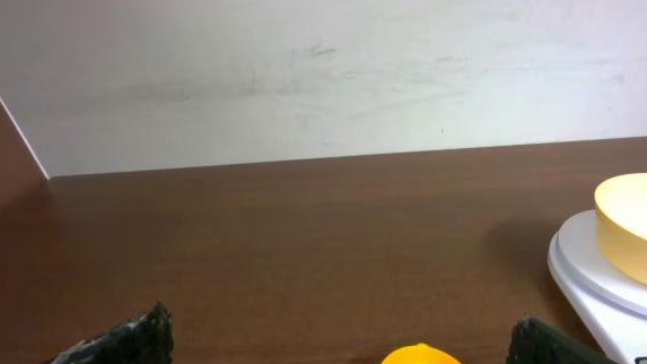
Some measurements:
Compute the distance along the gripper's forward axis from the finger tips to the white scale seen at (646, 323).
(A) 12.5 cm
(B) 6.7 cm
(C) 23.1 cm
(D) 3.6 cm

A

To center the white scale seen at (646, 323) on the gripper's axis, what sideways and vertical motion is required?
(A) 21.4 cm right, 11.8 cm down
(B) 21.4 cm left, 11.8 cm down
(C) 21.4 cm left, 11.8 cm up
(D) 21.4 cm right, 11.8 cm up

A

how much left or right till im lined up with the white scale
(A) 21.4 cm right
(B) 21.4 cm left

A

